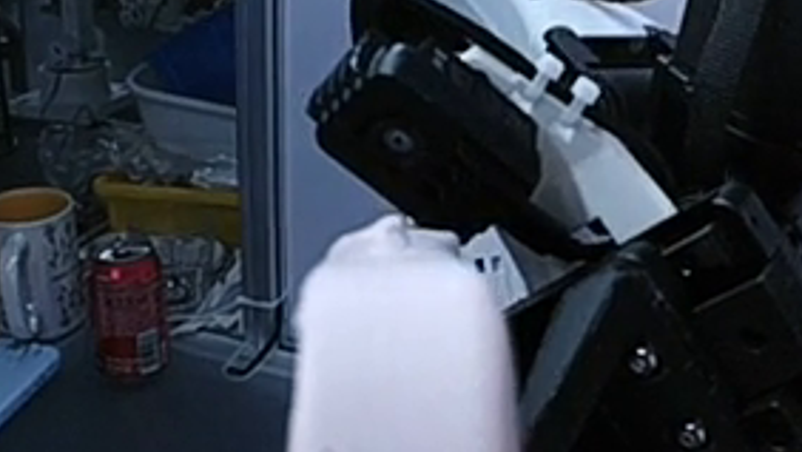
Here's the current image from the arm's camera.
Operator: Which way should the camera turn, right or left, for the mug to still be visible after whatever is at the centre of the current view has left the frame?
a) right
b) left
Robot: b
Operator: Is the mug's pixel x-coordinate less than half the image width?
a) no
b) yes
Robot: b
